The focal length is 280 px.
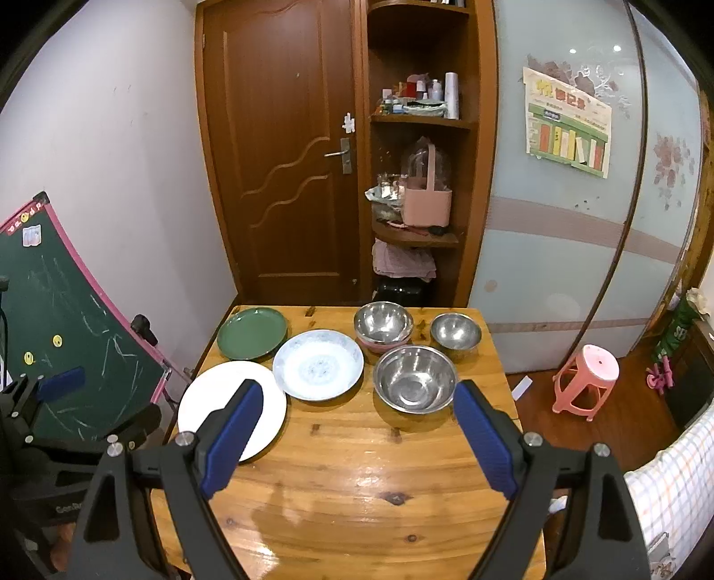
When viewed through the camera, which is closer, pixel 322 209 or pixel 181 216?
pixel 181 216

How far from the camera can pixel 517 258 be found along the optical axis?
2.824 feet

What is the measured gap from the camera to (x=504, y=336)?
1.113 m

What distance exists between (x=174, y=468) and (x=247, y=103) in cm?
157.6

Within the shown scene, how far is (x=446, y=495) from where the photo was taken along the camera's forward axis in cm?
33.2

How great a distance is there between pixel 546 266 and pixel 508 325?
31.6 centimetres

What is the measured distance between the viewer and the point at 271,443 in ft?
1.356

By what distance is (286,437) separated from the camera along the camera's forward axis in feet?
1.390

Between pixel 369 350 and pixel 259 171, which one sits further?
pixel 259 171

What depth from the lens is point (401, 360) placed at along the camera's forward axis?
0.512 m

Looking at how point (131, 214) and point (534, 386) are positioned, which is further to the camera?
point (534, 386)

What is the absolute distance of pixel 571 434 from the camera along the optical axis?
36.96 inches

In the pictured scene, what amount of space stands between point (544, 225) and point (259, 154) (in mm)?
1382

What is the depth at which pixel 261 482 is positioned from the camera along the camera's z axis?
1.167 feet

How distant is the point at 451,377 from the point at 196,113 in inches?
65.93

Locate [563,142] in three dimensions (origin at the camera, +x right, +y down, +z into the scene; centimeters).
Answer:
(66.5, -53.2, 56.9)

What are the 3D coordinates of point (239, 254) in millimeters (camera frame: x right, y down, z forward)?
(-765, -343, 1631)
